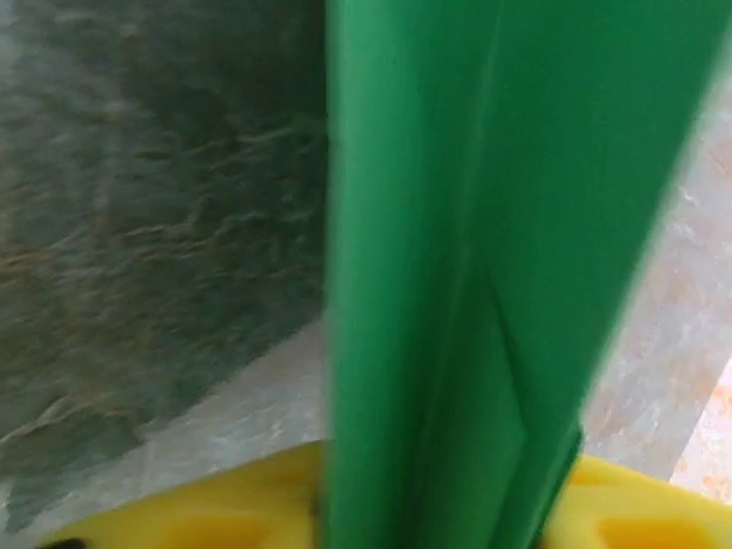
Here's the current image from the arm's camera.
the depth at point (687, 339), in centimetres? 36.1 centimetres
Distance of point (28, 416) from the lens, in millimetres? 86 millimetres
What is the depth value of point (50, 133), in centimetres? 7.3 centimetres
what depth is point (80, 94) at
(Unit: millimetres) 73 millimetres
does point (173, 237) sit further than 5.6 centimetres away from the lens yes
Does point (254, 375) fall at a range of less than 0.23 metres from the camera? yes
